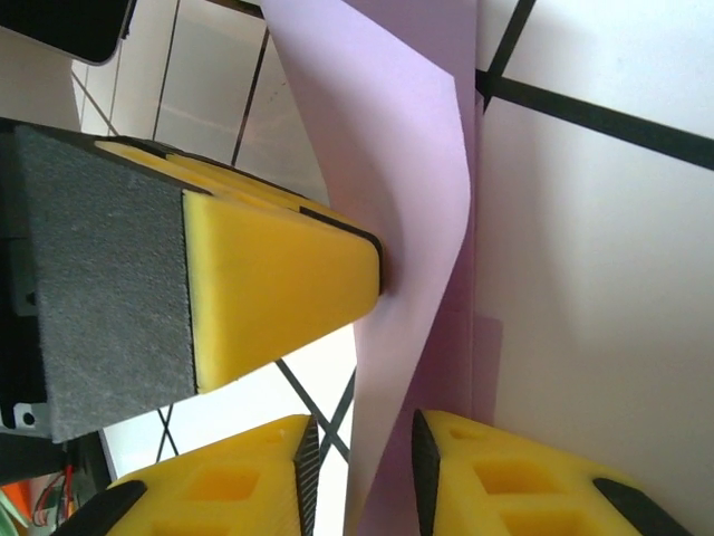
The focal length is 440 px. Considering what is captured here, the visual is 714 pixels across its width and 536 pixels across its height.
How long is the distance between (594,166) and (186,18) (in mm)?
213

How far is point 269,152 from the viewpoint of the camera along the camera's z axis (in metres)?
0.155

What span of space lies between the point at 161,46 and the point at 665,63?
0.250 meters

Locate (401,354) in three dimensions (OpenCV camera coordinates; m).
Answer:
(0.011, 0.020, 0.107)

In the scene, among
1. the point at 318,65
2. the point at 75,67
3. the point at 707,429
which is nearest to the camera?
the point at 707,429

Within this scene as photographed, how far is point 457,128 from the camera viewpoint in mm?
95

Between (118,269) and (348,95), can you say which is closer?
(118,269)

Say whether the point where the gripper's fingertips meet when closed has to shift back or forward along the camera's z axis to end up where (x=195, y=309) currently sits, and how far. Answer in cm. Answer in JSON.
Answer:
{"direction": "back", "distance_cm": 1.9}

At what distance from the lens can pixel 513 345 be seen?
8.7cm

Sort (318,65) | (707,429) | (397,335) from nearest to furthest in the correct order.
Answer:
(707,429), (397,335), (318,65)

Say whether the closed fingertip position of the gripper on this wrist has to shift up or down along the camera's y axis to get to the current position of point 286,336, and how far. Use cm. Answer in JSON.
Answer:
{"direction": "up", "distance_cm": 2.3}

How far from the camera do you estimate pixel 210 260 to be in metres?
0.072

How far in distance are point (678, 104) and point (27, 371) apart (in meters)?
0.132

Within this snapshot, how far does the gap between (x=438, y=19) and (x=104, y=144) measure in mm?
76

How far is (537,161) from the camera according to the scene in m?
0.084

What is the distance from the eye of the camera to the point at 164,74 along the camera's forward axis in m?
0.236

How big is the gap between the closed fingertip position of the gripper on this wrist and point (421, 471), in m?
0.015

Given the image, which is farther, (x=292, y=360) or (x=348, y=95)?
(x=292, y=360)

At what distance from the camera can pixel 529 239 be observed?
3.33 inches

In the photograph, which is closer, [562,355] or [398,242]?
[562,355]

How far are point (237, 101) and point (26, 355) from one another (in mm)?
120

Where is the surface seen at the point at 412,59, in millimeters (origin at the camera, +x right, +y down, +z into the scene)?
(13, -51, 105)

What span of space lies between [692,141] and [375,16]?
8.0cm

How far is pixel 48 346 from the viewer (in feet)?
0.261

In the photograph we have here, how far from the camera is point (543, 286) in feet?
0.271

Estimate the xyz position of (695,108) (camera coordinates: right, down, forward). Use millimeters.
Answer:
(51, -25, 65)

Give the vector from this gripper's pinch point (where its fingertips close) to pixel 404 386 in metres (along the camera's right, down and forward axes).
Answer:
(0.009, -0.007, 0.013)
